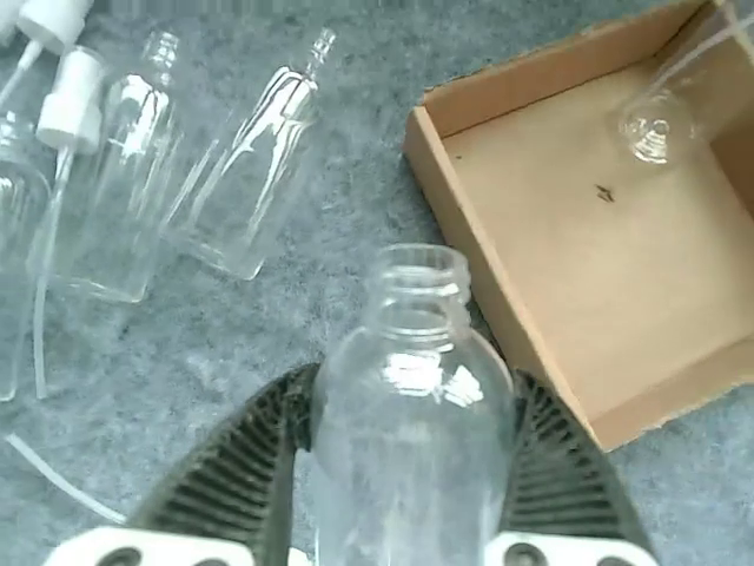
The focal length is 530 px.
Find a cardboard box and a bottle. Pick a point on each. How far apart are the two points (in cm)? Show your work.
Cardboard box: at (621, 300), depth ≈ 24.9 cm
Bottle: at (412, 406), depth ≈ 11.1 cm
Gap in the image plane ≈ 10.5 cm
Depth gap = 24.9 - 11.1 = 13.8 cm
Straight-line distance = √(gap in the image plane² + depth gap²) = √(10.5² + 13.8²) = 17.3 cm
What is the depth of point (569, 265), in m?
0.250
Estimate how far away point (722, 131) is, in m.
0.258
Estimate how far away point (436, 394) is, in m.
0.112
